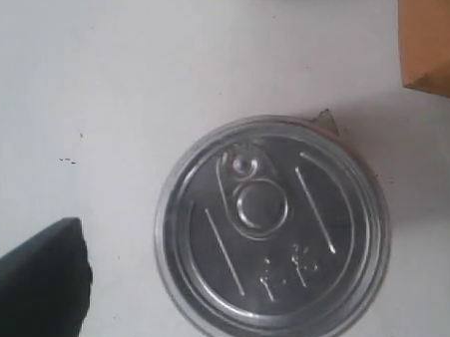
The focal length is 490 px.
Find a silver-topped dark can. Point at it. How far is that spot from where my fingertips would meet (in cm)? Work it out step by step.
Where the fingertips would meet: at (276, 251), depth ~ 12.0 cm
Silver-topped dark can: at (271, 235), depth ~ 15.4 cm
Ahead = object depth - fingertip depth = 15.4 - 12.0 = 3.4 cm
Right of the fingertips ~ -0.1 cm
Down from the fingertips ~ 0.4 cm
Straight-line distance = sqrt(ahead**2 + right**2 + down**2) = sqrt(3.4**2 + (-0.1)**2 + 0.4**2) = 3.4 cm
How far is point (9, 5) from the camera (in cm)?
28.6
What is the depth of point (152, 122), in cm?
27.9
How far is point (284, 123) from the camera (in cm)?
15.6
